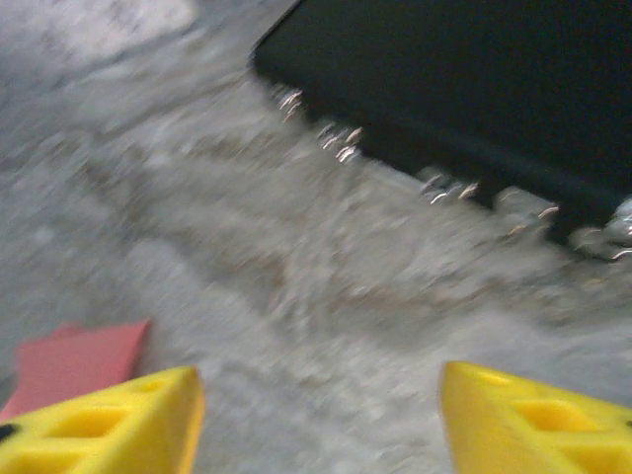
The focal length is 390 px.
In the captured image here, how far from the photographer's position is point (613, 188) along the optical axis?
0.177 m

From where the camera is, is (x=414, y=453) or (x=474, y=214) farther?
(x=474, y=214)

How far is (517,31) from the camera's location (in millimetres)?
233

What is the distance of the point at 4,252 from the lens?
1.394ft

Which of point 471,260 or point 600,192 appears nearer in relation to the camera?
point 600,192

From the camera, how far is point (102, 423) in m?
0.072

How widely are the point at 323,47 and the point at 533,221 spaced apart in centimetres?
18.9

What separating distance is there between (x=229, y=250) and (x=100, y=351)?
0.425 feet

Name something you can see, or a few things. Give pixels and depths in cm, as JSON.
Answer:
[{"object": "pink paper", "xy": [80, 360], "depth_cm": 30.5}]

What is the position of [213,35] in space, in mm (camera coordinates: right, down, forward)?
(-126, -247, 467)

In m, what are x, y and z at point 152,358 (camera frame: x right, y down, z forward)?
(-0.130, 0.096, 0.303)

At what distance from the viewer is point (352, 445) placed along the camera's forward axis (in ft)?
0.757

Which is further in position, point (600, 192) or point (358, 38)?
point (358, 38)

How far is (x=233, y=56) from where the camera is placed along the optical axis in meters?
0.434

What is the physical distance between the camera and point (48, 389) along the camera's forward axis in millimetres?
297

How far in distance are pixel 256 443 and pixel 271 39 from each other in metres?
0.300

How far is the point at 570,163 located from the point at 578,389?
12.1cm

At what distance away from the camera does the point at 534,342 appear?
0.222 meters
